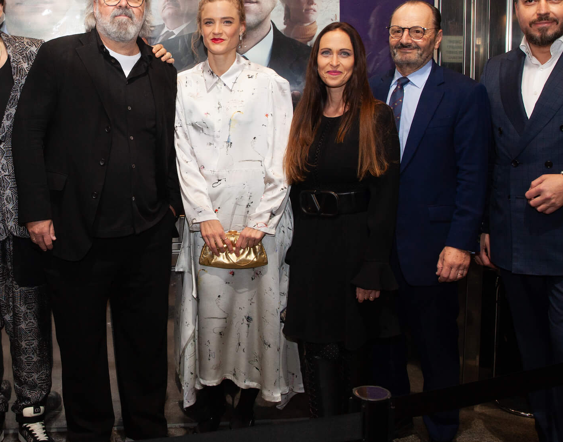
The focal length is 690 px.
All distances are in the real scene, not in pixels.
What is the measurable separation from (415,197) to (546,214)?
0.47 metres

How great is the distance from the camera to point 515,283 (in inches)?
107

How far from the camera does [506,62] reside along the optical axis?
2744mm

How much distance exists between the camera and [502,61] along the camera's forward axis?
277cm

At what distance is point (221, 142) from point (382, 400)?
1417 millimetres

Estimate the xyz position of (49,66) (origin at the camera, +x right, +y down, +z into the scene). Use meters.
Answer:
(-0.89, -0.59, 2.60)

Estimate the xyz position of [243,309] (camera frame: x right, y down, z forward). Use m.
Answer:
(-0.16, 0.36, 2.85)

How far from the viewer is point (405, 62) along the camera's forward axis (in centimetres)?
279

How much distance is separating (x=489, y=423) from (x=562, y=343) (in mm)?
1023

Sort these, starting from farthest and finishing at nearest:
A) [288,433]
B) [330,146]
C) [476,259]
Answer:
[476,259] > [330,146] > [288,433]

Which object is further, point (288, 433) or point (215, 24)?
point (215, 24)

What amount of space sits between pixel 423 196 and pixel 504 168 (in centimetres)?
32

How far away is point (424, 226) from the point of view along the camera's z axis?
275cm

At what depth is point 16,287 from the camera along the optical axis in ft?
9.31

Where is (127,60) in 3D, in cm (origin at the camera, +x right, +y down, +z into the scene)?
(-61, -64, 272)

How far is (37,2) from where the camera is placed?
3.26m

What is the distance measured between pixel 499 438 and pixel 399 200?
1305mm

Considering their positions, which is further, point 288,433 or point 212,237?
point 212,237

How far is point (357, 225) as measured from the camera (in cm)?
250

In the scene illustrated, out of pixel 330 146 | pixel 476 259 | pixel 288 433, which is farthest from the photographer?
pixel 476 259

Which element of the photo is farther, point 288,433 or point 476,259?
point 476,259

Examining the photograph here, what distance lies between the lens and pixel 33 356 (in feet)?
9.57

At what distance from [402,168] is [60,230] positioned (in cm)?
134
